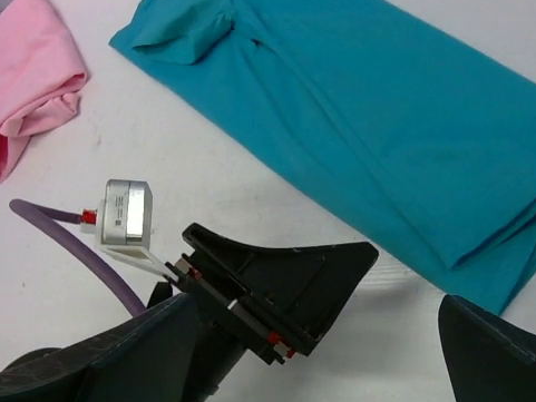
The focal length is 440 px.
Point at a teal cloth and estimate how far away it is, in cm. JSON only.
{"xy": [465, 166], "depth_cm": 35.7}
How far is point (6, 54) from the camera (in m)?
0.656
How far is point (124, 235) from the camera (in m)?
0.267
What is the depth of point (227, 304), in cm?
26.4
